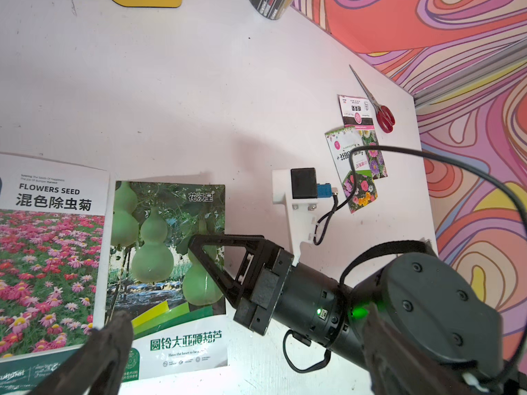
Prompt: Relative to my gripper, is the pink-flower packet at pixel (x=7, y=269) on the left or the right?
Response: left

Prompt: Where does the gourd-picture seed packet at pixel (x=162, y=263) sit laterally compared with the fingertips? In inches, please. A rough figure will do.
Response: left 3 inches

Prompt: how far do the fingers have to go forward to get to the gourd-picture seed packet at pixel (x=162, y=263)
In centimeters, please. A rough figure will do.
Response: 12 centimeters

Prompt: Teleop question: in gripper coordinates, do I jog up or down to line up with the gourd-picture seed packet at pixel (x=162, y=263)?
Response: down

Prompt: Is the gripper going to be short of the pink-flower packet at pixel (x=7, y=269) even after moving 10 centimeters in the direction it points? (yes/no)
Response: no

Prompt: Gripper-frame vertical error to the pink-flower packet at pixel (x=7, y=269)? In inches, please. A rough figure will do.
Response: down 2 inches

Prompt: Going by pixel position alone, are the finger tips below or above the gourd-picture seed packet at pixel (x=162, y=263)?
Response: below

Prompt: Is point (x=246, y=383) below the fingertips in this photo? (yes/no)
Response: yes

